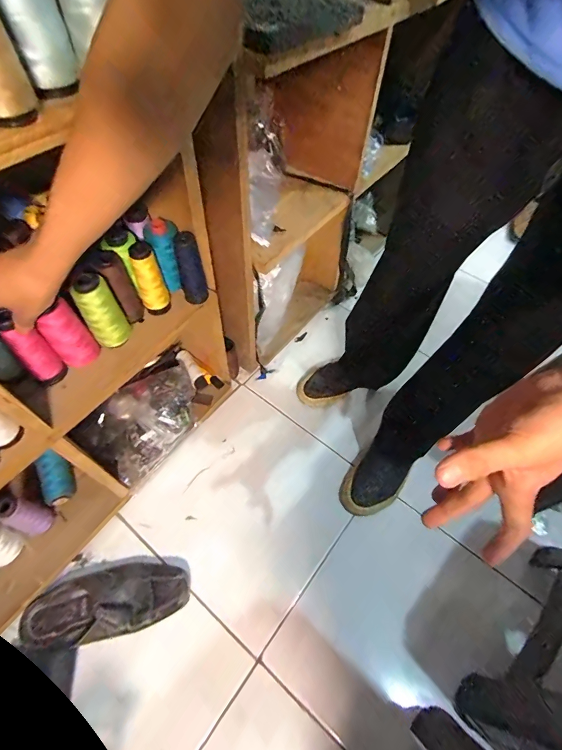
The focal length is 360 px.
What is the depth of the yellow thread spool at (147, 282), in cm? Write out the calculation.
Endpoints: (135, 243), (162, 314)
True size ≈ 11.7 cm
Apparent size = √((162 - 135)² + (314 - 243)²) = 76 px
Distance from the camera = focal length × true size / apparent size = 360 × 11.7 / 76 = 55.4 cm
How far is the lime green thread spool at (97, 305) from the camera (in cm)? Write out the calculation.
Endpoints: (79, 274), (120, 346)
True size ≈ 11.6 cm
Apparent size = √((120 - 79)² + (346 - 274)²) = 83 px
Distance from the camera = focal length × true size / apparent size = 360 × 11.6 / 83 = 50.3 cm
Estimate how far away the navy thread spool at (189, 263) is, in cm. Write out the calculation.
Endpoints: (181, 231), (199, 305)
True size ≈ 11.8 cm
Apparent size = √((199 - 181)² + (305 - 231)²) = 76 px
Distance from the camera = focal length × true size / apparent size = 360 × 11.8 / 76 = 55.9 cm
